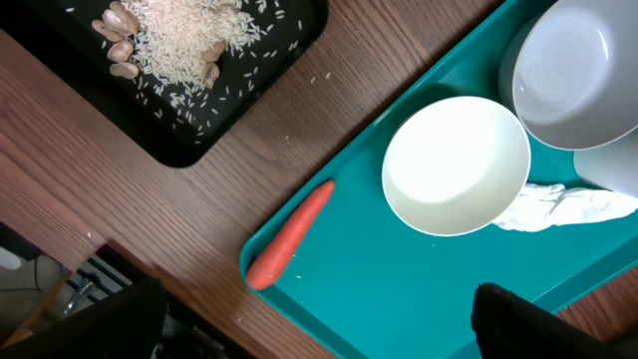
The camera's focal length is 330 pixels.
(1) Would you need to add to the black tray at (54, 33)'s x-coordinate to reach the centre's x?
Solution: Yes.
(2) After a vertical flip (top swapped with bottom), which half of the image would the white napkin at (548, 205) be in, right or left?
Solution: Right.
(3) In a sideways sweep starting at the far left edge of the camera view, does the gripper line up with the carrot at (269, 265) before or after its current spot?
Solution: Before.
